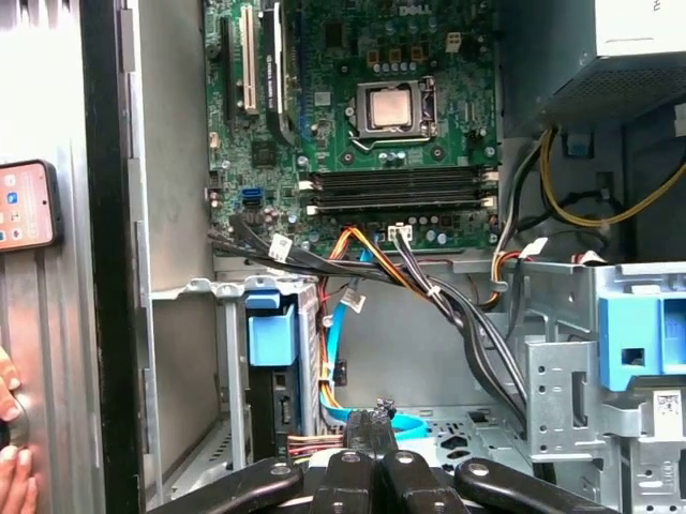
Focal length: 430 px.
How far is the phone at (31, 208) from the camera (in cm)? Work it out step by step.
Real size ≈ 8.0 cm
Opposite edges: (31, 160), (31, 247)
Size in the image = 247 - 160 = 87 px
Distance = focal length × real size / size in the image = 430 × 8.0 / 87 = 39.5 cm
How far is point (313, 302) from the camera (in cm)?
28.7
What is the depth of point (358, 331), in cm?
38.1
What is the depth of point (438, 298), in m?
0.301
